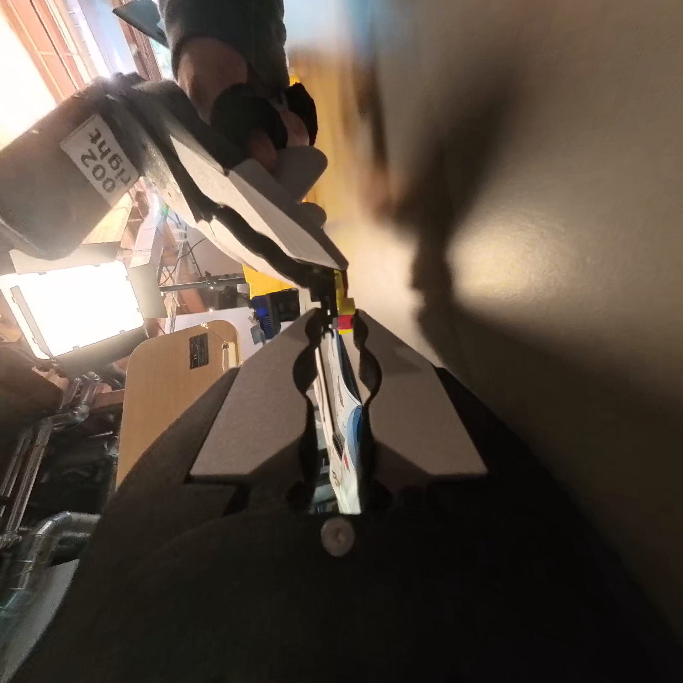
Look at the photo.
the assembly at <344, 322> to point <4, 682> straight line: 341 centimetres
depth reading for the assembly at <344, 322>: 13 centimetres
point <259, 331> distance from lens: 277 centimetres
estimated depth of point <567, 358>: 6 centimetres
Distance (point <567, 358>, point <30, 426>): 368 centimetres
point <4, 682> depth value: 178 centimetres
straight-line distance point <259, 331> to point <2, 481>: 230 centimetres
point <0, 130> farther than point <30, 426> by: 71 centimetres
